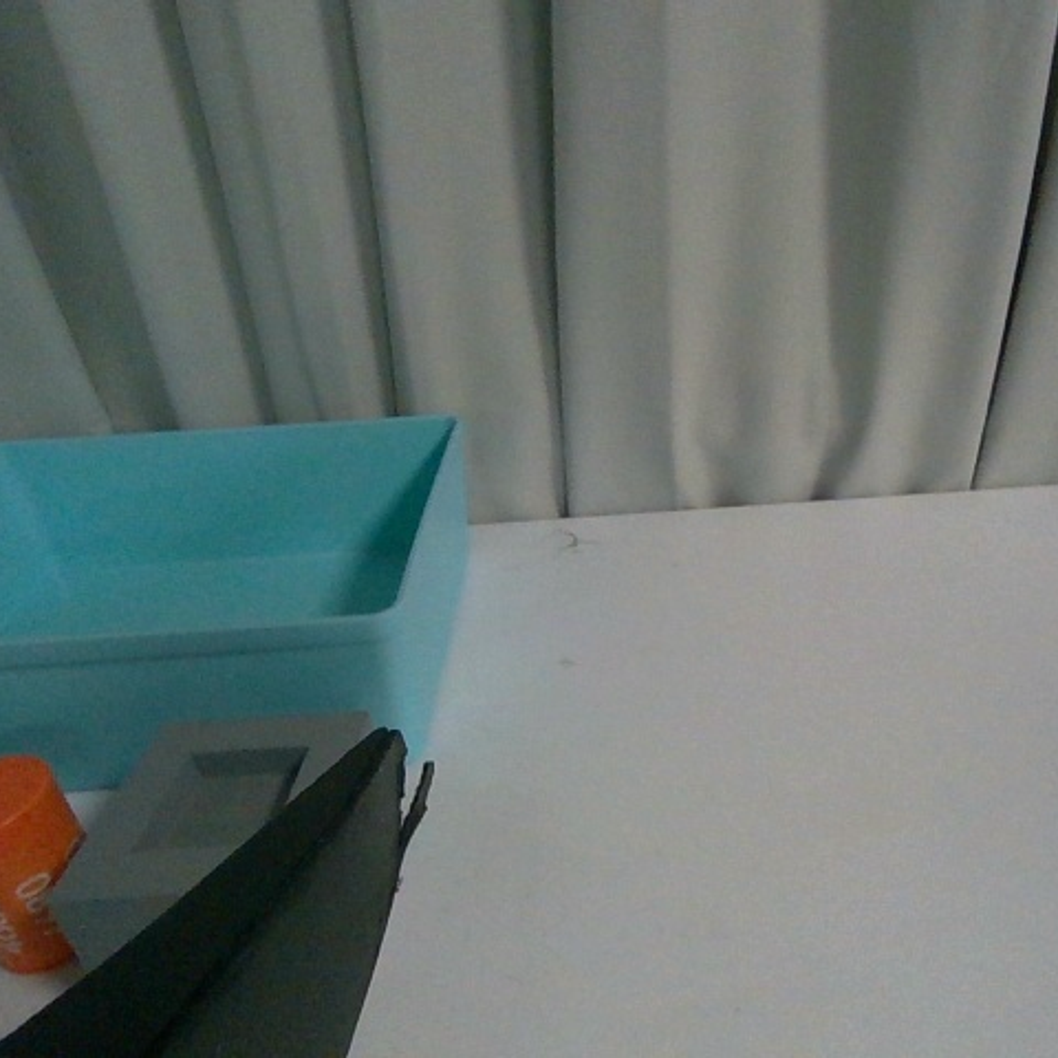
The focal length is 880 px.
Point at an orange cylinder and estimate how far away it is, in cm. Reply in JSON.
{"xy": [14, 827], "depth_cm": 33.4}
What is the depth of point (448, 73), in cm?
49.9
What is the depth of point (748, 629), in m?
0.556
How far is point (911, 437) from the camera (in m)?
0.675
